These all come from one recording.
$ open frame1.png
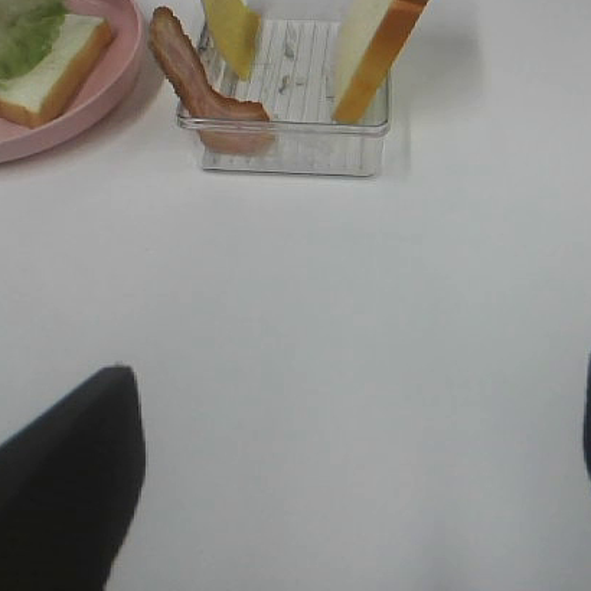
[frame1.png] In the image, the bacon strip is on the left.
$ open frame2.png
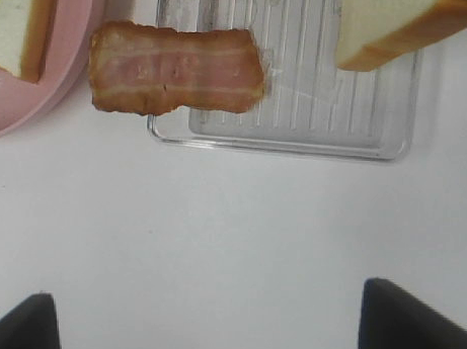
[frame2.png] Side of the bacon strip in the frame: left.
